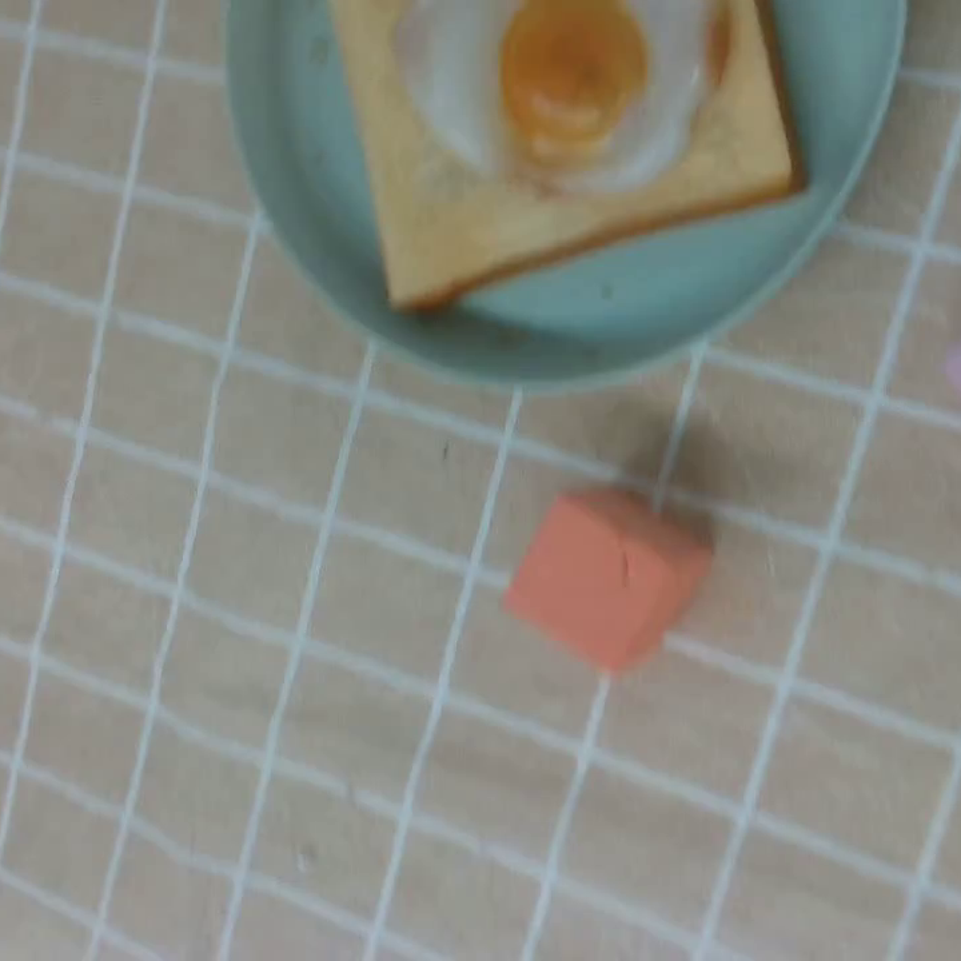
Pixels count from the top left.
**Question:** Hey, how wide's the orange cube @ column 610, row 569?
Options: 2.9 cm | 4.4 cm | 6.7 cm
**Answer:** 4.4 cm

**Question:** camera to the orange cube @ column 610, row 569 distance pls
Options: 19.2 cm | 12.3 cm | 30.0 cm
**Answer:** 30.0 cm

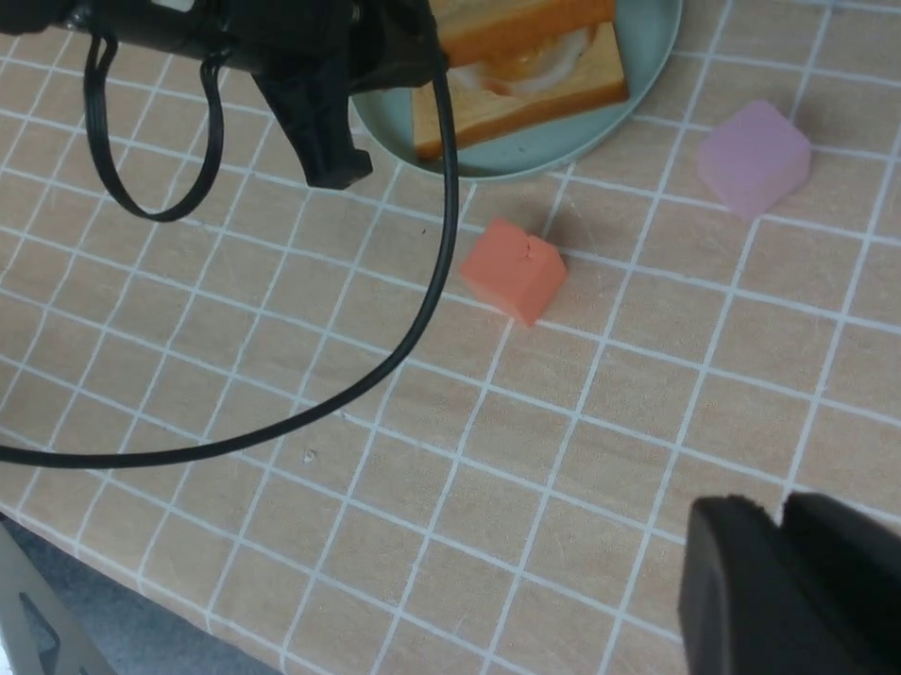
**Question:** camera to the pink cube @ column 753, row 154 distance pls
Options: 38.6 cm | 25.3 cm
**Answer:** 38.6 cm

